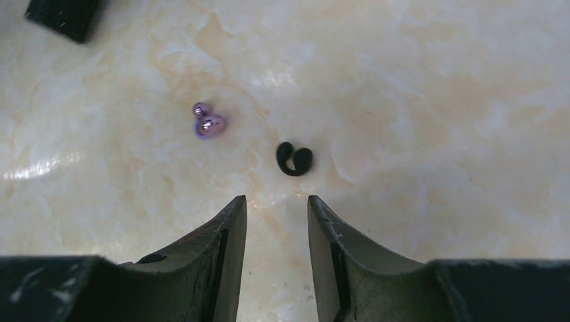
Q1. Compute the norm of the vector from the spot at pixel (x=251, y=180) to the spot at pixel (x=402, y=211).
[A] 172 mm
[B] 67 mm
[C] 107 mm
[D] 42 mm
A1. C

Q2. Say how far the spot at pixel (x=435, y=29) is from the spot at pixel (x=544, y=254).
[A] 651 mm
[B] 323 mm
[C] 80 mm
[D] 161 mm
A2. D

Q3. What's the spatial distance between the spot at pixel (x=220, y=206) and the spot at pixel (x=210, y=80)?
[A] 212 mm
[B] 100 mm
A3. B

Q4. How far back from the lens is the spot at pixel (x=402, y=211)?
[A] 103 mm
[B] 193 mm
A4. B

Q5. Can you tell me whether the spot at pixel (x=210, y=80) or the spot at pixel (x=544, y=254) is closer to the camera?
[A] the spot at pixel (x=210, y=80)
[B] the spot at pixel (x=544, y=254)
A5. B

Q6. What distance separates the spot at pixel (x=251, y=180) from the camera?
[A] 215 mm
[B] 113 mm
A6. A

